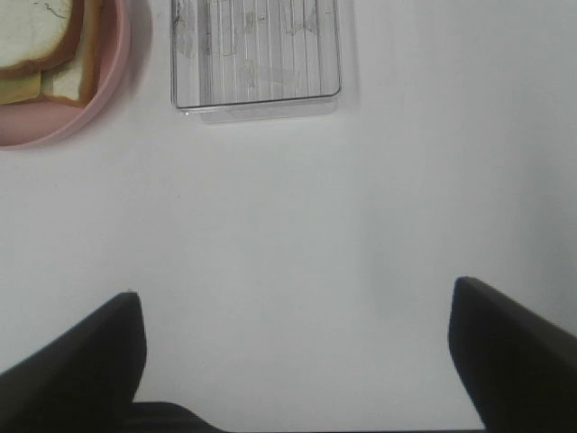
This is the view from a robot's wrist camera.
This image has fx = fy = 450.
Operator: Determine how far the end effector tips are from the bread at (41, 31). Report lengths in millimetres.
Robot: approximately 351 mm
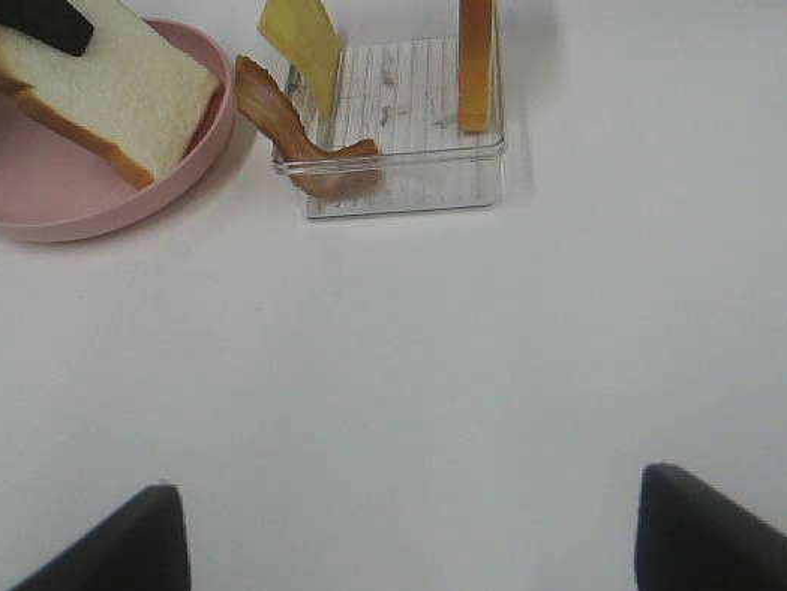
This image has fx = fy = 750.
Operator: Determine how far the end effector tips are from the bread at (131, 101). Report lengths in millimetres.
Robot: approximately 431 mm
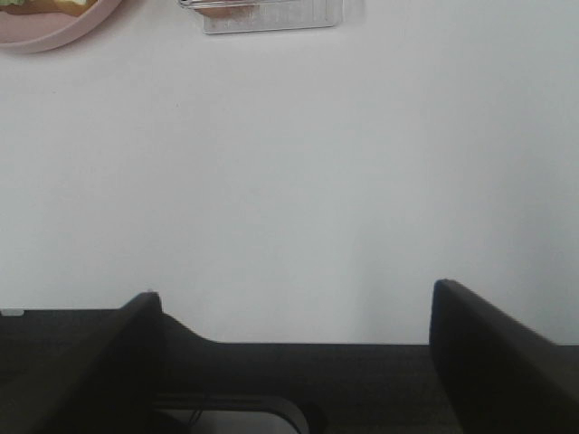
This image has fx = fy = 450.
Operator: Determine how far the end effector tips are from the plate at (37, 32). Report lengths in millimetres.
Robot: approximately 403 mm
